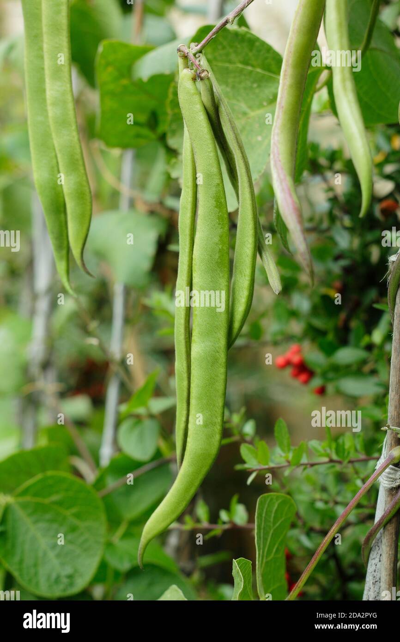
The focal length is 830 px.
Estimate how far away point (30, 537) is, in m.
0.541
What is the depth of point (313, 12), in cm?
33.7
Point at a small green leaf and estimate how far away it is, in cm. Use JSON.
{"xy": [272, 542], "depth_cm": 40.5}
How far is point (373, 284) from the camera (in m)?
0.558
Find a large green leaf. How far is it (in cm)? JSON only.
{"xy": [243, 88], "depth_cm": 42.7}
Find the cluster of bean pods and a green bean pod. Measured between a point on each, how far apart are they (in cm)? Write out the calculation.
Cluster of bean pods: at (208, 275), depth ≈ 34.8 cm
Green bean pod: at (203, 316), depth ≈ 34.7 cm
Difference in the image plane ≈ 1.7 cm
Depth difference = 34.8 - 34.7 = 0.1 cm
Distance = sqrt(difference in the image plane^2 + depth difference^2) = sqrt(1.7^2 + 0.1^2) = 1.7 cm
